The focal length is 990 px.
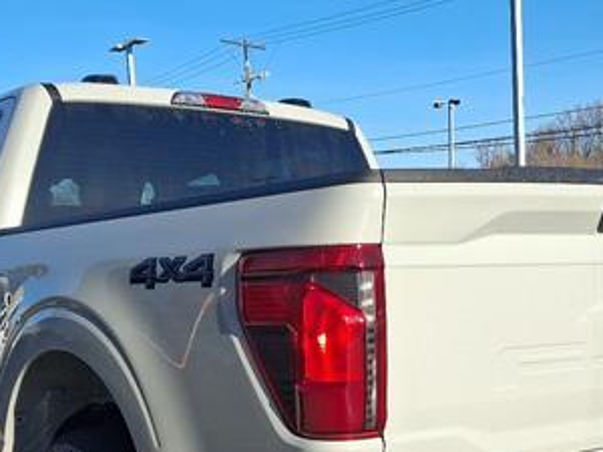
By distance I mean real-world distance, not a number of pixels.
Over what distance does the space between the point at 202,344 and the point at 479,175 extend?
0.82m

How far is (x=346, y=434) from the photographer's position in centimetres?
226

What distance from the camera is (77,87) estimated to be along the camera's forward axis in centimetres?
415

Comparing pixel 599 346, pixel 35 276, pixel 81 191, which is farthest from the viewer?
pixel 81 191

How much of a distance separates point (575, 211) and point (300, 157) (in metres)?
2.18

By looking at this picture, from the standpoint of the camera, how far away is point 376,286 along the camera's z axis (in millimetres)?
2300

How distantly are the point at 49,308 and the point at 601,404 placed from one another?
1718 millimetres

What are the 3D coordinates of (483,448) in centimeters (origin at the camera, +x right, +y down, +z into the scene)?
(46, 57, 247)

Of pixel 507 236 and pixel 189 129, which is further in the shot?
pixel 189 129

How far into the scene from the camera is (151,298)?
2.69 meters

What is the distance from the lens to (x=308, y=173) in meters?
4.71

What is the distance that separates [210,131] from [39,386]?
5.00 feet

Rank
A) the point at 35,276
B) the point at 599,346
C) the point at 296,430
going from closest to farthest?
the point at 296,430 → the point at 599,346 → the point at 35,276

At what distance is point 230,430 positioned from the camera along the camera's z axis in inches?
95.3

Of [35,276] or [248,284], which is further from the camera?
[35,276]

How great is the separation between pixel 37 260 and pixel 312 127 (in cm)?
187

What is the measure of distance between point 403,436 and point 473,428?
22 cm

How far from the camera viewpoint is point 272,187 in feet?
8.02

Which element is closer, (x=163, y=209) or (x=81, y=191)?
(x=163, y=209)

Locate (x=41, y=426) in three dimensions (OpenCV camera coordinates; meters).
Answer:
(-0.89, 0.69, 3.37)

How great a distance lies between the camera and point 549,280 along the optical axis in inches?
102

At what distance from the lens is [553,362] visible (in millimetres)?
2603

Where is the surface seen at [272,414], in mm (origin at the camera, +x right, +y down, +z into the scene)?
(-70, 449, 2326)
